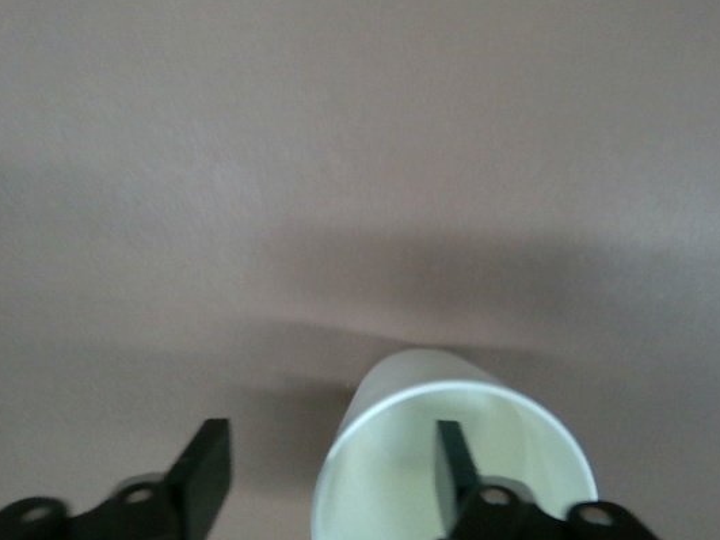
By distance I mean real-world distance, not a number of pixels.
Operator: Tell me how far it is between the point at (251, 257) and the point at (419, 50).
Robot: 10.8 cm
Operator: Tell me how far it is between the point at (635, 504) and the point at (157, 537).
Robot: 21.0 cm
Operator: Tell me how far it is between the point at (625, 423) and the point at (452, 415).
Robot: 7.5 cm
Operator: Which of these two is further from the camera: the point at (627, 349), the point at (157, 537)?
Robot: the point at (627, 349)
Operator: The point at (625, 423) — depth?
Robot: 22.4 cm
